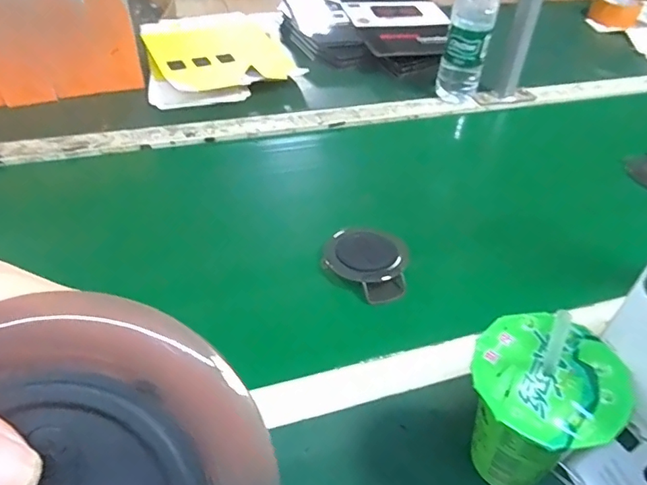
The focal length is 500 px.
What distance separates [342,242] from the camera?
54.2 centimetres

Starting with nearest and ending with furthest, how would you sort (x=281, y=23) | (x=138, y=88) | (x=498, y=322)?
(x=498, y=322) < (x=138, y=88) < (x=281, y=23)

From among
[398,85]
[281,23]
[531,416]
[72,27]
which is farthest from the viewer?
[281,23]

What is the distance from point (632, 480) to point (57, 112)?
2.541 feet

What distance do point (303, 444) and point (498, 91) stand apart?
0.642m

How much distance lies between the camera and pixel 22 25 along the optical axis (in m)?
0.648

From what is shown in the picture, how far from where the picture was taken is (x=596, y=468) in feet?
1.112

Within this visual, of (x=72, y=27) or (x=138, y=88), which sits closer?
(x=72, y=27)

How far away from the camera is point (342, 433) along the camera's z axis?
38.6 cm

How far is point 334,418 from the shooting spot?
394mm

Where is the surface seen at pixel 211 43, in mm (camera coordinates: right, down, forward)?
(-176, -314, 793)

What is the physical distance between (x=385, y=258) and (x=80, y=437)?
434 millimetres

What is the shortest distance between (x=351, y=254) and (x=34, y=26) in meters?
0.515

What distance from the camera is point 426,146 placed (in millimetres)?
811

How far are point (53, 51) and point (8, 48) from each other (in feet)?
0.167

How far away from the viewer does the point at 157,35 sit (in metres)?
0.801

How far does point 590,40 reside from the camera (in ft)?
3.246

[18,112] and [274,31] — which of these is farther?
[274,31]

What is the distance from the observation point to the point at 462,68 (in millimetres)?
744

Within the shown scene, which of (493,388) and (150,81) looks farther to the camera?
(150,81)

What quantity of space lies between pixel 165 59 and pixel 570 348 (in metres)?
0.683

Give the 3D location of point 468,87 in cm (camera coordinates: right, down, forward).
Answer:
(22.4, -23.8, 76.5)

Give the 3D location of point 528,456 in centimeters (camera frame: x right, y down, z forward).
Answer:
(12.6, 13.1, 30.2)
